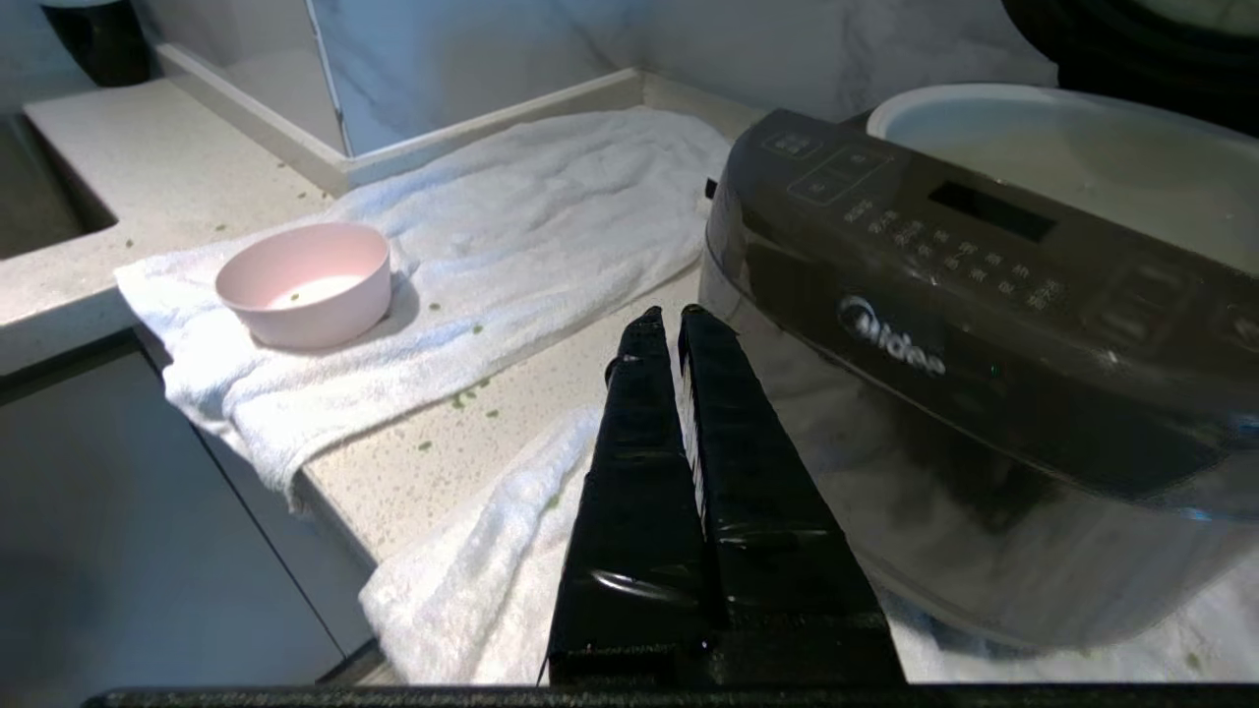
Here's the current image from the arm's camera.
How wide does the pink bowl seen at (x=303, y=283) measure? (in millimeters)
Around 119 mm
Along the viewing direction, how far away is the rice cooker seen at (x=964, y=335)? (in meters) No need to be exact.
Around 0.19 m
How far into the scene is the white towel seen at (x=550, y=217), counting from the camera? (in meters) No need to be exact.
Around 0.60 m
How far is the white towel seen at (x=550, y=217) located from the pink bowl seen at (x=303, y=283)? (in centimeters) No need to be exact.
Around 22 cm
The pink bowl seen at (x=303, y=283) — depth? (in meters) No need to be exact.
Around 0.50 m
